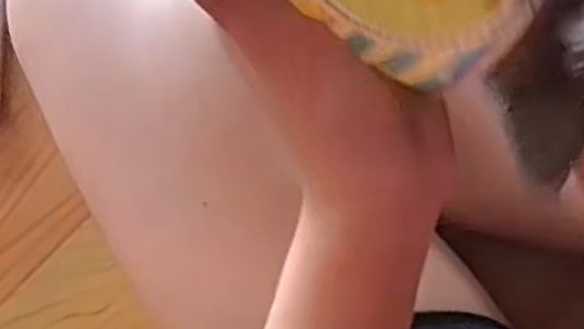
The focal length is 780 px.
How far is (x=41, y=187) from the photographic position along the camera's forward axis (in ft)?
1.69

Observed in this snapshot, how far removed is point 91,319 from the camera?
1.692ft

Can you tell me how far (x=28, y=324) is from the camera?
1.726 feet

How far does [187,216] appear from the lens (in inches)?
14.81

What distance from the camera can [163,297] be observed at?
39.8 cm

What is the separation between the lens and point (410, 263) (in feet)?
0.85

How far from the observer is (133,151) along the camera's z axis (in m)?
0.38

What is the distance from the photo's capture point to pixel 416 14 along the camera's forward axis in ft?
0.70

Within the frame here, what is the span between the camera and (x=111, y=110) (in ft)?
1.24
